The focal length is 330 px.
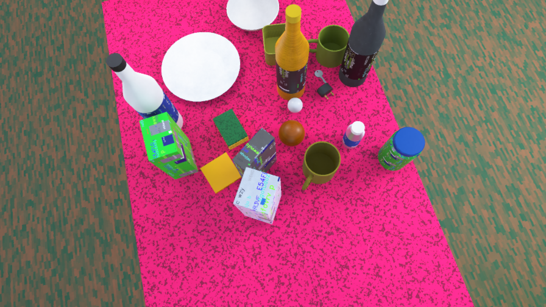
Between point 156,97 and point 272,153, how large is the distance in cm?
28.3

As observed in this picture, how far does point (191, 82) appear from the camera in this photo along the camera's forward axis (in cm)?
92.5

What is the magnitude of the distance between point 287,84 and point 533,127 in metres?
1.458

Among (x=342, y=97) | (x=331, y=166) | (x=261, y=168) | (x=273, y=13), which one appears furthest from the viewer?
(x=273, y=13)

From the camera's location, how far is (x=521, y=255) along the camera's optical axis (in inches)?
56.71

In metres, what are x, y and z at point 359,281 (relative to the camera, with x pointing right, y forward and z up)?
(0.198, 0.762, -0.293)

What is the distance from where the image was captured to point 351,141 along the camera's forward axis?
2.634 ft

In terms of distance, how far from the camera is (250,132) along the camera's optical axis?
0.879 m

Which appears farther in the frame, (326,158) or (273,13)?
(273,13)

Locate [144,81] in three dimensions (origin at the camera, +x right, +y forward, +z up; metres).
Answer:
(-0.265, 0.684, 0.149)

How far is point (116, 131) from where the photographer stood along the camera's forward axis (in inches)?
66.16

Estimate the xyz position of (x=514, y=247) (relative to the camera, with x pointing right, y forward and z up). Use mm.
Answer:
(1053, 1451, -411)

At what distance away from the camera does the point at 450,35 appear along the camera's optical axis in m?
1.780

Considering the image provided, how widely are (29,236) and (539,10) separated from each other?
2.843 meters

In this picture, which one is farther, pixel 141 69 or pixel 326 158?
pixel 141 69

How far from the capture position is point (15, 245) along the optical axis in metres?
1.530

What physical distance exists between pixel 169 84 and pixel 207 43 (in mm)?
164

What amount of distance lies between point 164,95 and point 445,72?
151.8cm

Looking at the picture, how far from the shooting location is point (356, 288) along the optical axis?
29.81 inches

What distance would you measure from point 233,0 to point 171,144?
516 mm

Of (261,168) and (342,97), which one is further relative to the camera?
(342,97)

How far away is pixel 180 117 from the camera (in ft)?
2.874

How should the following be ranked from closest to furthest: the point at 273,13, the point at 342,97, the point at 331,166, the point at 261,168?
1. the point at 261,168
2. the point at 331,166
3. the point at 342,97
4. the point at 273,13
